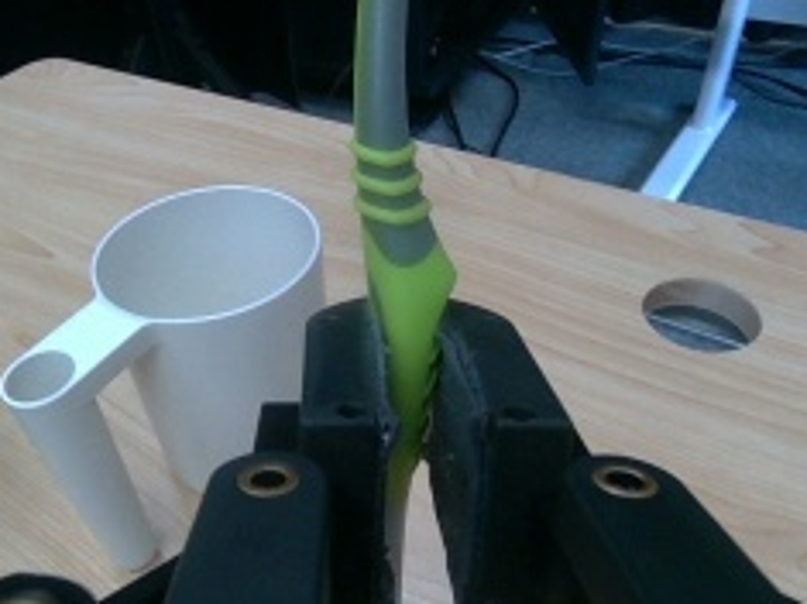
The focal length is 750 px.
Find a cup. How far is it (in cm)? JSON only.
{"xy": [204, 265], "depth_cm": 28.6}
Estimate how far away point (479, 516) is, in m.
0.08
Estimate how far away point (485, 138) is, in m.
1.64
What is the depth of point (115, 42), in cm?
149.7
